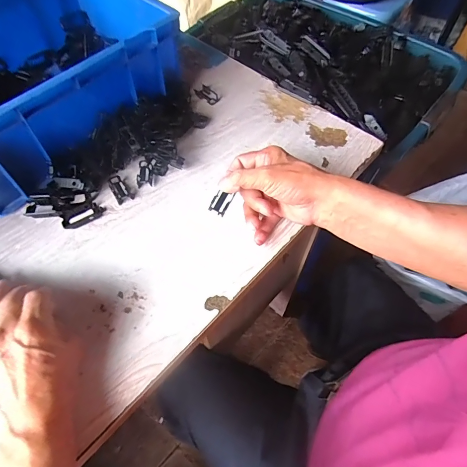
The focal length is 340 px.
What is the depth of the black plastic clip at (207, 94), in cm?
55.6
